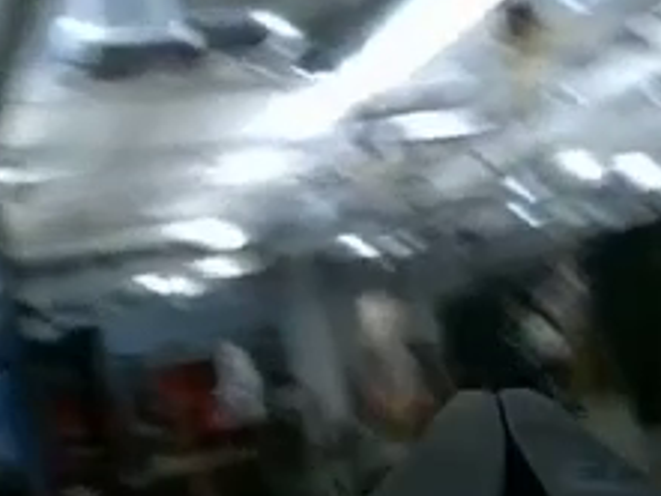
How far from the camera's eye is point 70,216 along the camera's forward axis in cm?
516.2

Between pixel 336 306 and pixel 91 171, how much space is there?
145.8 centimetres

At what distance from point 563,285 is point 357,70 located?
5.907ft

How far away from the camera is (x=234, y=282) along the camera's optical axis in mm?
5351

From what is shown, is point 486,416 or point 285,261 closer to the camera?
point 486,416

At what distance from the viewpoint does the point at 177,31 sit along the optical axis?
3.415m

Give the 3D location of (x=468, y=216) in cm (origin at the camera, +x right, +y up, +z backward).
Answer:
(77.8, 17.4, -542.2)

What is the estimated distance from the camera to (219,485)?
498.3cm

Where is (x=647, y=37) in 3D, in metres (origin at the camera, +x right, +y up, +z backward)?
(1.452, 0.963, -4.367)

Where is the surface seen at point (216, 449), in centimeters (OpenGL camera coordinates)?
(-57.3, -103.8, -503.3)

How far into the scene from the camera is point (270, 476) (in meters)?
5.019

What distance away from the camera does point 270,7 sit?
372.1cm

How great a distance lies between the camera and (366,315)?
17.444 ft

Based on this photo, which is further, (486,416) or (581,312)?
(581,312)

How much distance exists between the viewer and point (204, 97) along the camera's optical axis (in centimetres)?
446.2

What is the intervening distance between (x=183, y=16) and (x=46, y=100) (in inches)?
40.07

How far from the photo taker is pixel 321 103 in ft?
15.279

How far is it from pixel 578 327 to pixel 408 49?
1.928 m

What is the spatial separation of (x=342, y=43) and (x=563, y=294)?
2.012 m

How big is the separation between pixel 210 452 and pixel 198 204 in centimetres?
132.5
